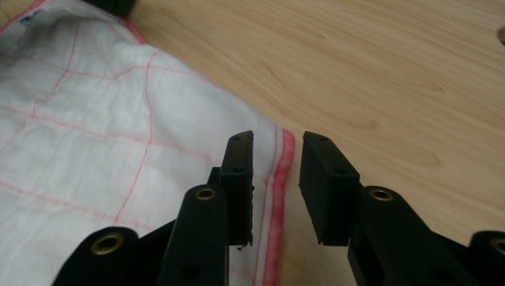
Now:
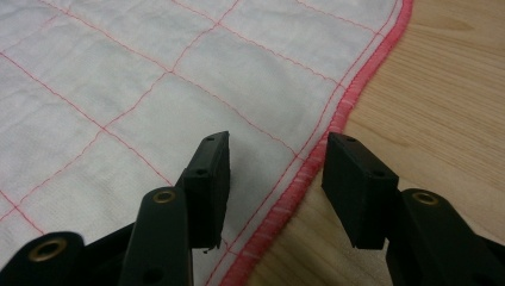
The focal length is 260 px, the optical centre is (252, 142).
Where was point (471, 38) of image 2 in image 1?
out of view
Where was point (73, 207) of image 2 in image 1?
out of view
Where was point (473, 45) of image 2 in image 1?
out of view
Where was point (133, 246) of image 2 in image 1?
on the gripper
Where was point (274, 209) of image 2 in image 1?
moved
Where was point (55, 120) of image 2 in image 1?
out of view
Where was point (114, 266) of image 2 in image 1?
on the gripper
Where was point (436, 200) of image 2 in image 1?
on the gripper
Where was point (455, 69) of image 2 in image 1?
out of view
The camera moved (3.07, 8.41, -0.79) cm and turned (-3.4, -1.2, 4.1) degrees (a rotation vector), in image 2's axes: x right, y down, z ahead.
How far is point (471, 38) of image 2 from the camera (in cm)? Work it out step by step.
Match in image 1: out of view, so can't triangulate
Depth ≈ 14.6 cm
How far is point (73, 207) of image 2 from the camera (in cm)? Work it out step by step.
Match in image 1: out of view, so can't triangulate
Depth ≈ 11.0 cm
